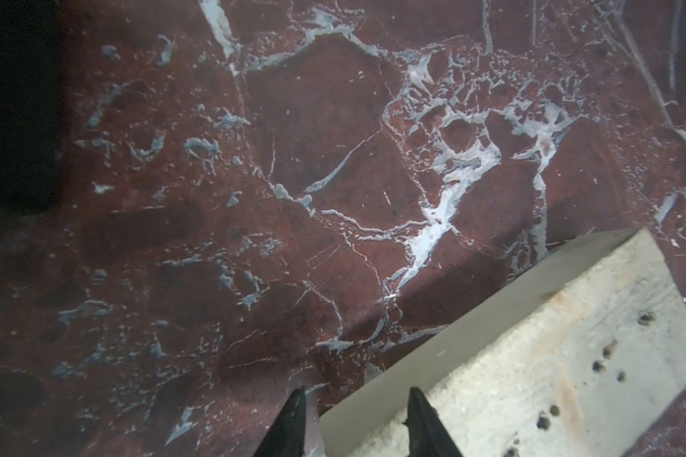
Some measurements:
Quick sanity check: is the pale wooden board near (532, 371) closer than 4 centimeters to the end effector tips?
no

